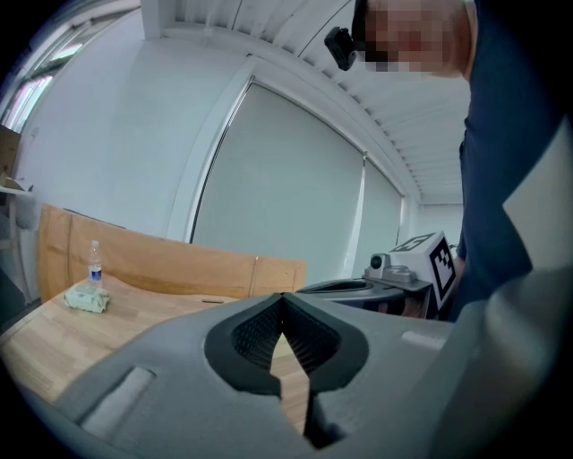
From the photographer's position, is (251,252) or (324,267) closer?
(251,252)

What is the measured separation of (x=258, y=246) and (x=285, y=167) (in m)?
0.751

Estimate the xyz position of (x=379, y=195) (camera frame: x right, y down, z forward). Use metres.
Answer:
(1.628, -0.570, 2.050)

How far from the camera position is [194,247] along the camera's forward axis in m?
0.656

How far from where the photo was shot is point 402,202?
2.675 meters

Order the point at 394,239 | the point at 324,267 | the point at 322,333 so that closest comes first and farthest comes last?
the point at 322,333 < the point at 324,267 < the point at 394,239

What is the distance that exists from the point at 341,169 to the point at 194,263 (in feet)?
5.799

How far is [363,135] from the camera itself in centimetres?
157.0

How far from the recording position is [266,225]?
1128mm

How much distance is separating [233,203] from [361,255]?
6.057 feet

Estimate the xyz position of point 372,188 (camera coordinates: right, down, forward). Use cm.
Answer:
(139.4, -64.5, 192.3)

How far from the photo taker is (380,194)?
6.843ft

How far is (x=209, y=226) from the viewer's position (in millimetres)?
913

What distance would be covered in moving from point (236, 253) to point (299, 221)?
69.8cm

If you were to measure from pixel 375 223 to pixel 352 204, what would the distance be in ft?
2.416

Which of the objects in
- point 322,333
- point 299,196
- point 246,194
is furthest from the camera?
point 299,196

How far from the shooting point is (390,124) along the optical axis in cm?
144.6

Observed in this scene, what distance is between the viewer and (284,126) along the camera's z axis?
3.776 ft

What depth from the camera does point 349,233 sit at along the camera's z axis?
1.676m

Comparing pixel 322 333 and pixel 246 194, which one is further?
pixel 246 194

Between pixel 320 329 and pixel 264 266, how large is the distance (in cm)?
83.8

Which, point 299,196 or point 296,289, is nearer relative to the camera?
point 296,289

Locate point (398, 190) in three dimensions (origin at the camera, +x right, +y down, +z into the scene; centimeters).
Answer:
(256.5, -86.4, 248.1)
